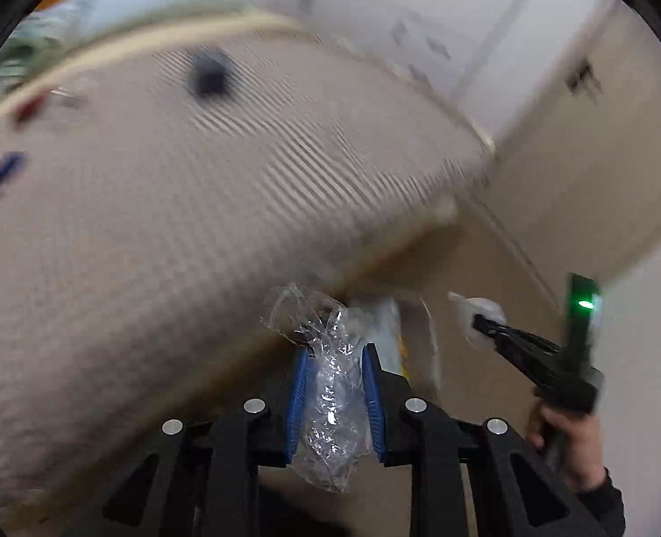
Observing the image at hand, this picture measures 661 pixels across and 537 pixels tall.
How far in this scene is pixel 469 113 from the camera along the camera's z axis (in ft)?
3.415

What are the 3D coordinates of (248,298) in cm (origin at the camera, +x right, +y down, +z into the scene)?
(-6.0, 2.1, 19.4)

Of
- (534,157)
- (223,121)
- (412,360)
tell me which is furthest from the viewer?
(534,157)

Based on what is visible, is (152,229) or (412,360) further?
(412,360)

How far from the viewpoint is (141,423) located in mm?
157

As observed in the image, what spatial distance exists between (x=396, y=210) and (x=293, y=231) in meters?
0.140

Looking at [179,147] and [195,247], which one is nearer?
[195,247]

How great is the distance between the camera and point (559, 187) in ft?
2.929

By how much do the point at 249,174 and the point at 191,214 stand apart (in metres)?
0.072

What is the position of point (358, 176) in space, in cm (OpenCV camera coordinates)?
(3.1, -10.2, 29.2)

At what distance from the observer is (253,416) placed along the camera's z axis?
0.067 metres

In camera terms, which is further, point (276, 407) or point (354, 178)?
point (354, 178)

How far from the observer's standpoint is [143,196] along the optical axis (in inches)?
7.38

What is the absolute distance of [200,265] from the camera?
0.579 feet

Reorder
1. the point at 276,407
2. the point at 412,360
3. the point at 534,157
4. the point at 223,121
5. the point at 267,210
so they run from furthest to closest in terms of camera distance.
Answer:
the point at 534,157 > the point at 412,360 > the point at 223,121 > the point at 267,210 > the point at 276,407

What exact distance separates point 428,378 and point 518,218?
1.075 meters

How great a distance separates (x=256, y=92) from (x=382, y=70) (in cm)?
49.3

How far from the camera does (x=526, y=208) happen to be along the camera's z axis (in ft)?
3.545

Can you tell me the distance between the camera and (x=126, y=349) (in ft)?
0.445

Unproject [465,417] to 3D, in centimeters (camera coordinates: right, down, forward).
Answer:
(41.2, 44.5, 67.1)

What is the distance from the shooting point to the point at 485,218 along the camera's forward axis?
1268mm

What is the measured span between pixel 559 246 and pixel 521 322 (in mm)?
462

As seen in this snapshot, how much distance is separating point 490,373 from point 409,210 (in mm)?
777
